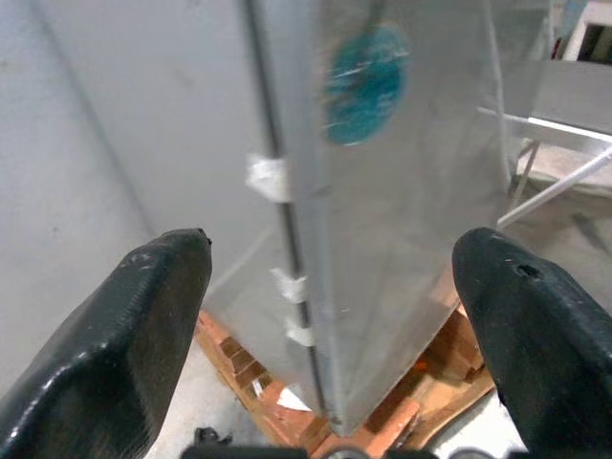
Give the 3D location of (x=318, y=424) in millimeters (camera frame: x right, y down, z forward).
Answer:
(18, 318, 627)

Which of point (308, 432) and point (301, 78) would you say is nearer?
point (301, 78)

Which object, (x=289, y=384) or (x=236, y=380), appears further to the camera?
(x=236, y=380)

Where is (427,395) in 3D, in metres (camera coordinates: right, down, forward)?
(0.259, 0.358, 0.827)

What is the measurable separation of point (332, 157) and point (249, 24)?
0.284ft

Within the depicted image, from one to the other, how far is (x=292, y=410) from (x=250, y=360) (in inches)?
5.56

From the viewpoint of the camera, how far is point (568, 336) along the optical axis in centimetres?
6.0

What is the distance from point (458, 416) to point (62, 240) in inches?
32.80

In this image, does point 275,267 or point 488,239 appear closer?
point 488,239

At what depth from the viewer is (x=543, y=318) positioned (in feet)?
0.215

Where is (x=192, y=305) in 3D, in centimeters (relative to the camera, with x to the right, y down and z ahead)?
(-2.6, 1.7, 8.6)

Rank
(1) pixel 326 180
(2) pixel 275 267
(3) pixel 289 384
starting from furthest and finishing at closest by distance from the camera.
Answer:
(3) pixel 289 384
(2) pixel 275 267
(1) pixel 326 180

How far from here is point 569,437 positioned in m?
0.061

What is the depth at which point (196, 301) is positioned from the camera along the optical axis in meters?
0.090

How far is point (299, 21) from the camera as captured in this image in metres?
0.185

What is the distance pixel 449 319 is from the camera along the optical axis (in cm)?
76.0

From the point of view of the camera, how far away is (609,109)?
2.665ft

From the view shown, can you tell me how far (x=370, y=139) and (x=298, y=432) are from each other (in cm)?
51.9

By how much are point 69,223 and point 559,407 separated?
2.366ft

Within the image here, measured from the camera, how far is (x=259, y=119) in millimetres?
232

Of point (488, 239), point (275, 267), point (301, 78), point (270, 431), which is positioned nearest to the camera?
point (488, 239)

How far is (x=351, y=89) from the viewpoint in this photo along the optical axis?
0.222m

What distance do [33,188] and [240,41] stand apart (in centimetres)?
52.8
